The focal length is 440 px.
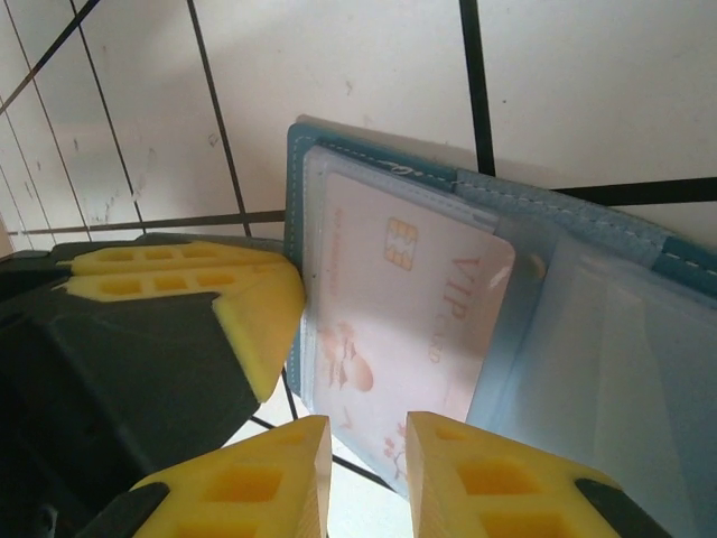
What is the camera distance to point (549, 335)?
9.1cm

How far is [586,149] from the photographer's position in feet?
0.269

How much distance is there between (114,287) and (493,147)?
0.320ft

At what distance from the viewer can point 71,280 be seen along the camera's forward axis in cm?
11.0

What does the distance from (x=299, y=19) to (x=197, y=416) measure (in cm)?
10.8

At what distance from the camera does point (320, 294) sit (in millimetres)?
133

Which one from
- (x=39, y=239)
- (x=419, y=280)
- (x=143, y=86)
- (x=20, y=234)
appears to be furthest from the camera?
(x=20, y=234)

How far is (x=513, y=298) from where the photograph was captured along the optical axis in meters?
0.090

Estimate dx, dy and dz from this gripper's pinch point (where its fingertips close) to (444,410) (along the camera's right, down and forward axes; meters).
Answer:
(0.020, 0.000, 0.018)

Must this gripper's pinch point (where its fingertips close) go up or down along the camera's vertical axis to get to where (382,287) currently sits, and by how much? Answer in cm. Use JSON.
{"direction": "up", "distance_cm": 3.1}

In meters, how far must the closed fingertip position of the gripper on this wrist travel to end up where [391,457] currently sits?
0.046

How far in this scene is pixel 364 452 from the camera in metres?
0.143

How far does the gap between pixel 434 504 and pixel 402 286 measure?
0.179ft

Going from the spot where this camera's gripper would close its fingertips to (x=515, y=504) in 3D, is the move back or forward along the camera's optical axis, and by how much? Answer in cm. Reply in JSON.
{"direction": "back", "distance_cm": 3.6}

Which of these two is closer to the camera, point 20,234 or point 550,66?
point 550,66

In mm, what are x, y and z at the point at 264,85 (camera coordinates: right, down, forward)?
(-29, -58, 136)

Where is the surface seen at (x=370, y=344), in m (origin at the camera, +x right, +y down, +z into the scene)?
(0.003, 0.020, 0.123)

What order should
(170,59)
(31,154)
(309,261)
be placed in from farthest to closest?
(31,154), (170,59), (309,261)

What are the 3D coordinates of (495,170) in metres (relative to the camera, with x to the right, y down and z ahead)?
(0.030, -0.022, 0.095)

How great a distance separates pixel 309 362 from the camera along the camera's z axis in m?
0.151

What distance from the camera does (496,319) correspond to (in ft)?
0.306

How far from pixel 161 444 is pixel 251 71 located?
0.111 m

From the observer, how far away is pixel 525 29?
82 mm

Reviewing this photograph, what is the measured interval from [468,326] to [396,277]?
0.021m

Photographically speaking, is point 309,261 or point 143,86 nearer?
point 309,261

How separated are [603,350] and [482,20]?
0.069 meters

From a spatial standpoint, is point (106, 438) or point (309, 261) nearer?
point (106, 438)
